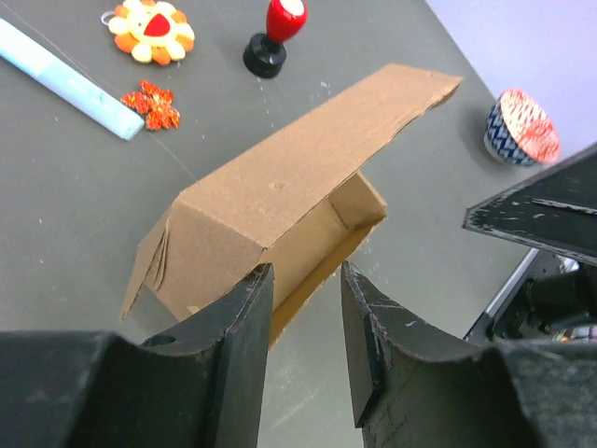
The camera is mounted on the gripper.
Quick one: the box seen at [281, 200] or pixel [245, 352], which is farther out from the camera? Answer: The box seen at [281, 200] sits farther back.
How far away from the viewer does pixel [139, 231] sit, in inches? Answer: Roughly 10.5 in.
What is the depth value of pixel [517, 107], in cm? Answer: Maybe 51.2 cm.
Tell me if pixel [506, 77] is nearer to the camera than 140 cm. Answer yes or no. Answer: Yes.
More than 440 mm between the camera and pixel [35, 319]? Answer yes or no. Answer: No.
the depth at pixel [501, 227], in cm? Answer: Roughly 19.9 cm from the viewpoint.
